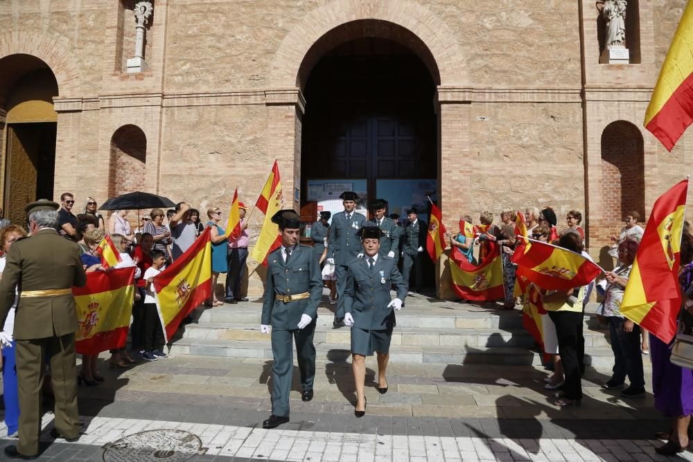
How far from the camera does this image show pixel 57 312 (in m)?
4.05

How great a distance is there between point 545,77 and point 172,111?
924 centimetres

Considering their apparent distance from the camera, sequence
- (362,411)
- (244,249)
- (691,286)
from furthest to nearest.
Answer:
(244,249) → (362,411) → (691,286)

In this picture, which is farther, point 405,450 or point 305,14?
point 305,14

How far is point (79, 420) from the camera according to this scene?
4492 millimetres

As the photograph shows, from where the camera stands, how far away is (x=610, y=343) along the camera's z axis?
7035 mm

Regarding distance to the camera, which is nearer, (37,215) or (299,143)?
(37,215)

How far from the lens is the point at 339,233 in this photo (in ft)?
25.9

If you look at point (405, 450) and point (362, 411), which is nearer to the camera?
point (405, 450)

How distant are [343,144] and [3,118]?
1015 cm

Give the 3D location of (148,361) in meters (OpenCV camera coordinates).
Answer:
(-3.03, 2.00, 6.67)

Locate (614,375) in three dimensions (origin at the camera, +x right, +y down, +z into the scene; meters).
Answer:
(3.45, 1.86, 5.62)

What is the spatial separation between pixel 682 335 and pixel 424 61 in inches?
370

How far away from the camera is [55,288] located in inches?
161

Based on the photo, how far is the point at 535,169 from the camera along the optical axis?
10.3m

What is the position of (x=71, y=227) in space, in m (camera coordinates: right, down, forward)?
(-3.87, -0.05, 6.12)

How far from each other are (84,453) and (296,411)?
202 cm

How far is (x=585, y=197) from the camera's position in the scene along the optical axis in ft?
33.1

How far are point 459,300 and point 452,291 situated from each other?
0.30 m

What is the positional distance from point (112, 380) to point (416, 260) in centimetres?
667

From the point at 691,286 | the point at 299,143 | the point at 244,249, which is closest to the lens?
the point at 691,286

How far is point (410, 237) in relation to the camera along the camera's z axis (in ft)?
32.4

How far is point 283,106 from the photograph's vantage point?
35.2 ft
